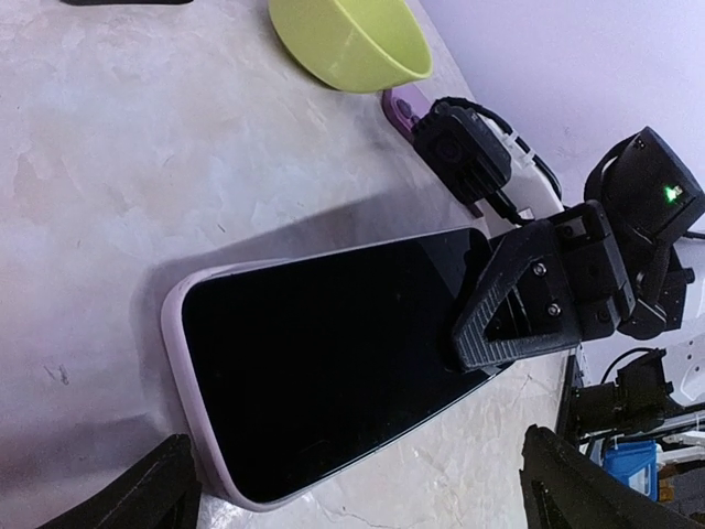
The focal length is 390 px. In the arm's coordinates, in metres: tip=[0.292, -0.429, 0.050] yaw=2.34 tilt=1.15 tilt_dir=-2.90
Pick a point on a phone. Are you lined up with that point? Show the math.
Phone: pixel (320, 355)
Where the gripper would land if it went straight down: (312, 456)
Gap right in the image ≈ 0.001 m
Gap up in the image ≈ 0.031 m
Image right, in the arm's axes = (cos(yaw), sin(yaw)) = (cos(2.34), sin(2.34)) = (-0.696, 0.718)
Image up, in the arm's axes = (-sin(yaw), cos(yaw)) = (-0.718, -0.696)
Move = gap right × image right + gap up × image up = 0.001 × (-0.696, 0.718) + 0.031 × (-0.718, -0.696) = (-0.023, -0.021) m
Target = tip + move = (0.292, -0.429) + (-0.023, -0.021) = (0.269, -0.450) m
Length of the move = √((-0.023)² + (-0.021)²) = 0.031 m
Lined up (within 0.02 m)? 0.031 ≥ 0.02, so no
